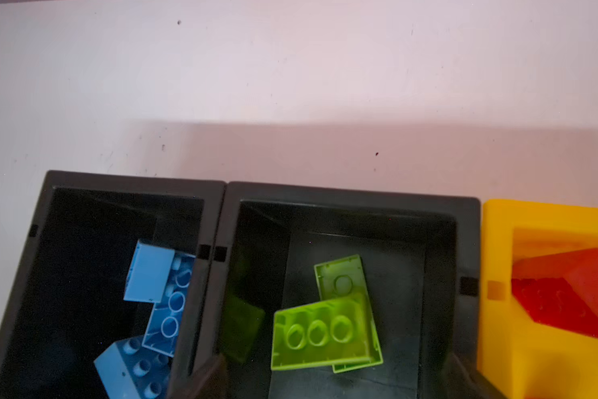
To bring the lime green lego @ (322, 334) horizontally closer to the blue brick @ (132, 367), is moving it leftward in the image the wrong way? No
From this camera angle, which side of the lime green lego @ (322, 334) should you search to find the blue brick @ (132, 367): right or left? Left
